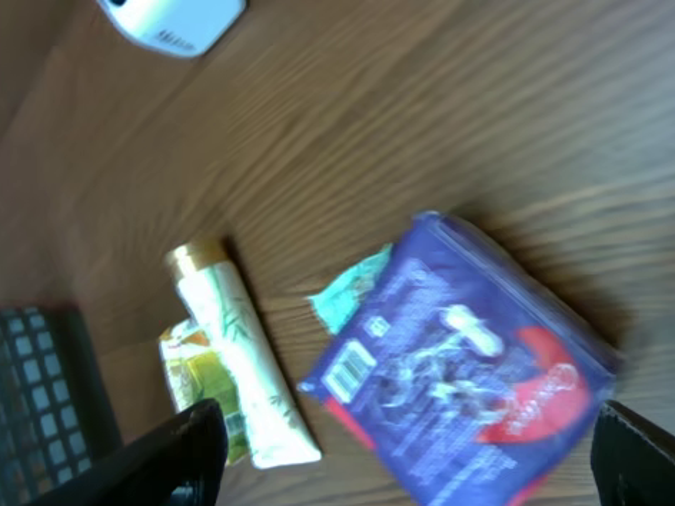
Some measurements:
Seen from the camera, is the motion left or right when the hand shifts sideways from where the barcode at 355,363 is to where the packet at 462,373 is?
right
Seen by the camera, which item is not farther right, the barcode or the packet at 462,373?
the barcode
